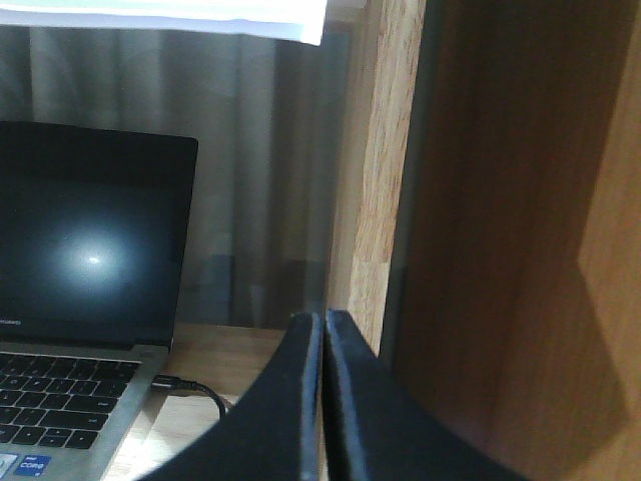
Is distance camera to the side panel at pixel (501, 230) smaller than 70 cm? Yes
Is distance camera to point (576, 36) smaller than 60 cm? Yes
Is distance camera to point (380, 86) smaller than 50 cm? Yes
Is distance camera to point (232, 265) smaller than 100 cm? Yes
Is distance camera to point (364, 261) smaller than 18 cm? No
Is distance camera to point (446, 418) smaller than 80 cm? Yes
